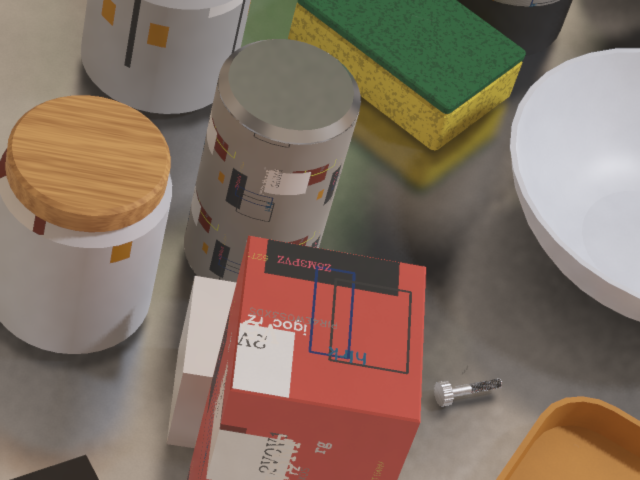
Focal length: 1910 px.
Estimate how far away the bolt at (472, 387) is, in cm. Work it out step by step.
Physical span: about 3.4 cm
Edges: (435, 395), (500, 382)
Span in the image = sqrt((500 - 435)^2 + (395 - 382)^2) = 66 px
Distance from the camera = focal length * physical span / span in the image = 1910 * 3.4 / 66 = 98.4 cm
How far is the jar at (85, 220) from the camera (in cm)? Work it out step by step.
Physical span: about 12.1 cm
Edges: (85, 353), (86, 95)
Span in the image = sqrt((86 - 85)^2 + (353 - 95)^2) = 258 px
Distance from the camera = focal length * physical span / span in the image = 1910 * 12.1 / 258 = 89.6 cm
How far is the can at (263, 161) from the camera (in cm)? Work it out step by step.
Physical span: about 6.5 cm
Edges: (203, 148), (338, 178)
Span in the image = sqrt((338 - 203)^2 + (178 - 148)^2) = 138 px
Distance from the camera = focal length * physical span / span in the image = 1910 * 6.5 / 138 = 90.0 cm
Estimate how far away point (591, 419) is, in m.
0.918
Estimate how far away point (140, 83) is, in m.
0.985
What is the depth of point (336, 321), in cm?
70.2
